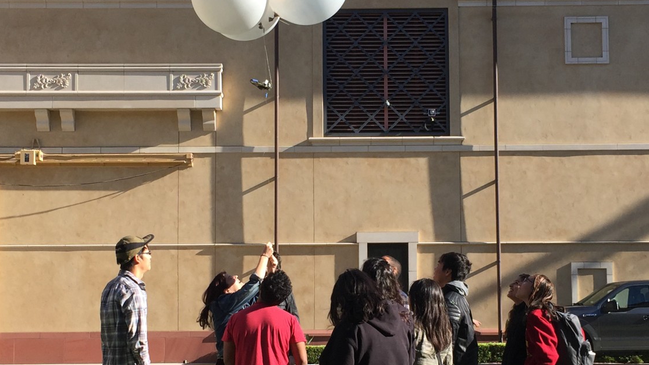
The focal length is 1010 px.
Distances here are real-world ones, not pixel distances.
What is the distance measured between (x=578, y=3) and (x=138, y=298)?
18.7m

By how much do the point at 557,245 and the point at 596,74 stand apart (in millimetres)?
4005

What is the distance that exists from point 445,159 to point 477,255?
2263 millimetres

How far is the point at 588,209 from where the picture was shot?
22658 millimetres

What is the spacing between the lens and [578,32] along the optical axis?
23.1 m

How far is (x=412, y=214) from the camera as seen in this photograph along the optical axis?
22710mm

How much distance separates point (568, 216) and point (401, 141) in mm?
4141

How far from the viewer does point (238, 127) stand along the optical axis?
75.3 ft

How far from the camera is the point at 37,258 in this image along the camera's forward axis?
74.3 feet

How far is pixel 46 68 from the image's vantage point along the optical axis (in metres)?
22.6

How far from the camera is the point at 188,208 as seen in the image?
2275 cm

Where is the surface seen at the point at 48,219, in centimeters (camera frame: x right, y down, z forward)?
(-620, 84, 2277)

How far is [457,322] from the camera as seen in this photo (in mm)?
6904

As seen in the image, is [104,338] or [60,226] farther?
[60,226]

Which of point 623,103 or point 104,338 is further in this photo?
point 623,103

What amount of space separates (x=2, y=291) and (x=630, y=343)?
13442 millimetres

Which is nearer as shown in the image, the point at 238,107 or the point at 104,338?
the point at 104,338

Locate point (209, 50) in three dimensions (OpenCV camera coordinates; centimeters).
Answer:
(-262, -299, 2307)

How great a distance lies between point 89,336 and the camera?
22354mm

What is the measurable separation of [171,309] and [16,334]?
135 inches

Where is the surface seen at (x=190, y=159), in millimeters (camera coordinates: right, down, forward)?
(-2998, -507, 22724)
